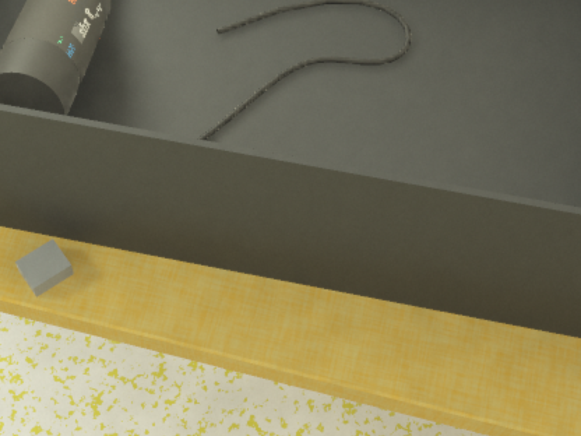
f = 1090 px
The distance between the lens and the bottle near (56, 30) is 0.740 meters.
The distance between the lens and the block near (45, 267) is 0.754 meters.
The distance between the lens and pixel (570, 91) is 0.860 meters.
The distance between the lens and pixel (274, 256) is 0.743 meters.
